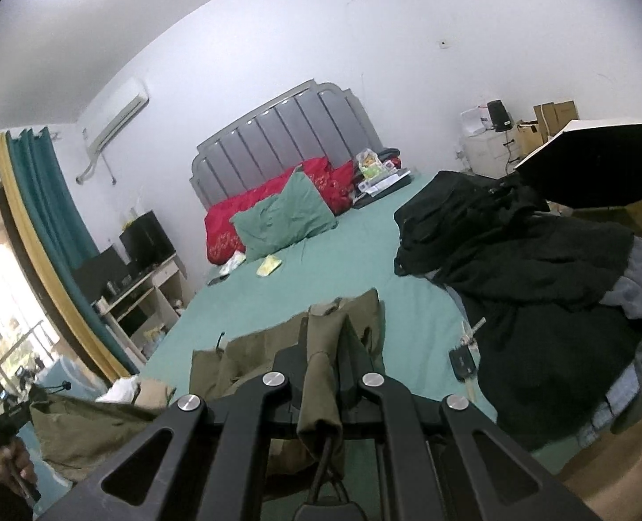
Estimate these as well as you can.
closest to lens, the key at (463, 359) or the surface at (277, 214): key at (463, 359)
spatial distance the surface at (327, 167) to the key at (463, 359) (cm): 143
Euclidean the surface at (147, 85)–the surface at (500, 139) (cm): 290
